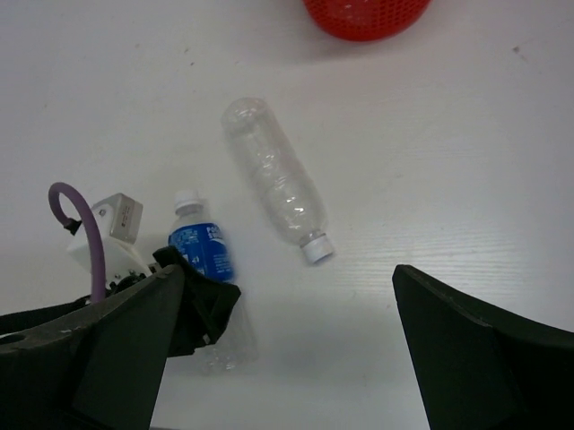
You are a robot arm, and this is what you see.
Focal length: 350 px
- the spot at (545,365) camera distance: 6.0 centimeters
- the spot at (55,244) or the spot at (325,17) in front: the spot at (325,17)
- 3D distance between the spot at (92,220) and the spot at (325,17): 35.9 centimeters
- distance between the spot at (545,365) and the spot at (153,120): 53.6 centimeters
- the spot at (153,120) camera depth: 50.8 centimeters
